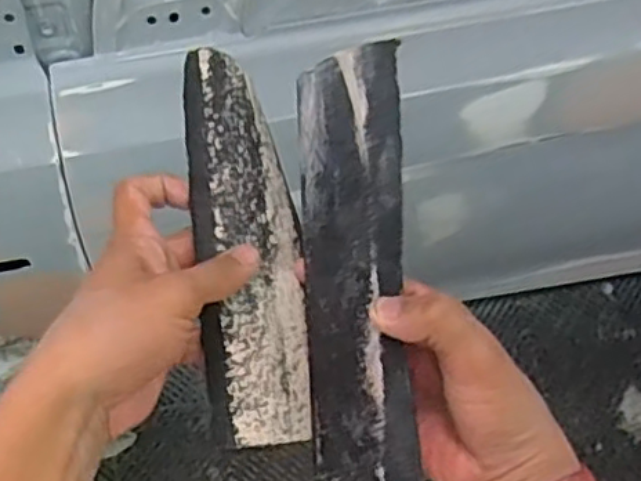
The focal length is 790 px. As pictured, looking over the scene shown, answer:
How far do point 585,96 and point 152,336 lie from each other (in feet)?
1.769

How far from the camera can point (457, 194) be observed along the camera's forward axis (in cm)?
85.0

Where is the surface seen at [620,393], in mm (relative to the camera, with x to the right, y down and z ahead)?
(564, 291, 1553)

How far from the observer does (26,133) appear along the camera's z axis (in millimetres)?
671

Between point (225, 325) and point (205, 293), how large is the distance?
4.4 cm

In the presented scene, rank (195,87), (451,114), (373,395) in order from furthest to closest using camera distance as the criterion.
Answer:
1. (451,114)
2. (195,87)
3. (373,395)

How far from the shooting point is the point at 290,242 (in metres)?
0.460

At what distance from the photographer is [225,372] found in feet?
1.375

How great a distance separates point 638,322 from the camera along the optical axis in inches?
62.70

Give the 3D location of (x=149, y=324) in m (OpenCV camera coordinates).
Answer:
(-0.079, 0.038, 0.356)

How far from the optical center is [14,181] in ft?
2.284

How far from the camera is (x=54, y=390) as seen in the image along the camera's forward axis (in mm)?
336

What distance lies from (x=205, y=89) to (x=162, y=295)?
0.467ft

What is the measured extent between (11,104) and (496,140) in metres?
0.443

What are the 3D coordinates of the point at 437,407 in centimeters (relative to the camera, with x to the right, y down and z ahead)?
(6.2, 9.1, 43.5)

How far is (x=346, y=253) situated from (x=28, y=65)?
37.2 cm

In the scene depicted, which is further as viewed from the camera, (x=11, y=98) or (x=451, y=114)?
(x=451, y=114)

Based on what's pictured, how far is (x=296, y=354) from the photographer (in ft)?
1.449

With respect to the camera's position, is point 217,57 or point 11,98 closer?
point 217,57

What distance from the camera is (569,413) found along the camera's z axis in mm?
1557

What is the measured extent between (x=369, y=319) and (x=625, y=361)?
4.291ft

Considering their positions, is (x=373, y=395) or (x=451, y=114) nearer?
(x=373, y=395)

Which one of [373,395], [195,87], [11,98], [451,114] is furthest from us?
[451,114]
